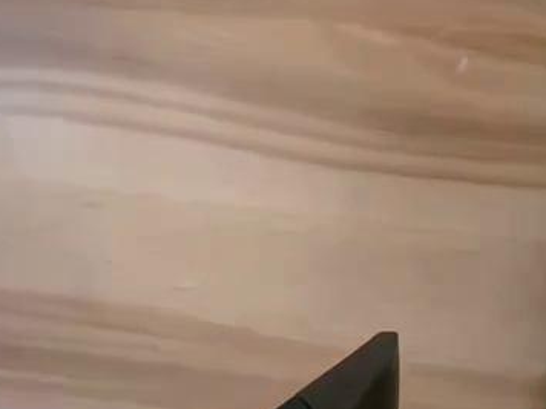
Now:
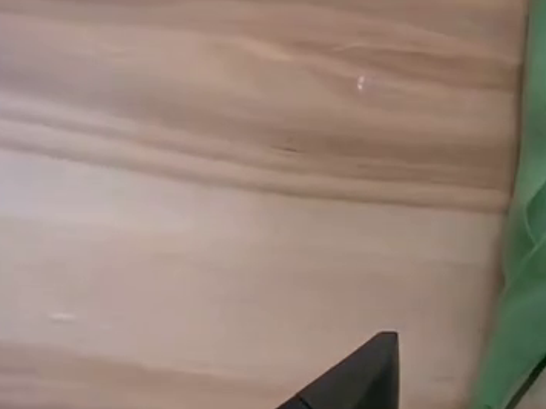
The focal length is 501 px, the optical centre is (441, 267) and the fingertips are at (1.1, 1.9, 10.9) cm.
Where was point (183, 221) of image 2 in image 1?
[289, 198]
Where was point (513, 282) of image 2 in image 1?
out of view
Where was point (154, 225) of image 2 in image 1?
[262, 202]
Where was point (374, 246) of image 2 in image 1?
[466, 224]
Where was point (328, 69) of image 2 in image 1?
[432, 53]
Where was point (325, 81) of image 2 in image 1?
[427, 64]
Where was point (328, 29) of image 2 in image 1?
[434, 15]
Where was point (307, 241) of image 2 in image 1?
[401, 218]
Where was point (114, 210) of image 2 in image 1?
[227, 187]
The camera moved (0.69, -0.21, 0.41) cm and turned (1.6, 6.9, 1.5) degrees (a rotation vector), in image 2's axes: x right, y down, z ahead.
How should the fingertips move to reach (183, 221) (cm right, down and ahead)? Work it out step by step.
In image 1: (289, 198)
Lens distortion: small
With the camera's turn undone = (289, 198) rotated by (-1.6, -6.9, -1.5) degrees = (219, 214)
Shift in x = 219 - 183 = 36 px
Pixels from centre = 219 - 441 = -222 px
Depth = (focal length * move right - pixels from centre * move ahead) / shift = (501 * 0.69 - (-222) * 0.41) / 36 = (345.69 - (-91.02)) / 36 = 436.71 / 36 = 12.1 cm
Right of the camera = (x - centre x) * depth / focal length = (183 - 441) * 12.1 / 501 = -6.2 cm
Down from the camera = (y - centre y) * depth / focal length = (221 - 267) * 12.1 / 501 = -1.1 cm
From the fingertips = (right, down, depth) - fingertips = (-6.2, -1.1, 12.1) - (1.1, 1.9, 10.9) = (-7.3, -3.0, 1.2) cm
Between the fingers? no
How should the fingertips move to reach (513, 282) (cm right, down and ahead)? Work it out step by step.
In image 1: out of view, so can't triangulate
Estimated depth: about 11.6 cm
Right of the camera = (x - centre x) * depth / focal length = (513 - 441) * 11.6 / 501 = 1.7 cm
Down from the camera = (y - centre y) * depth / focal length = (282 - 267) * 11.6 / 501 = 0.3 cm
From the fingertips = (right, down, depth) - fingertips = (1.7, 0.3, 11.6) - (1.1, 1.9, 10.9) = (0.6, -1.6, 0.7) cm
Between the fingers? maybe
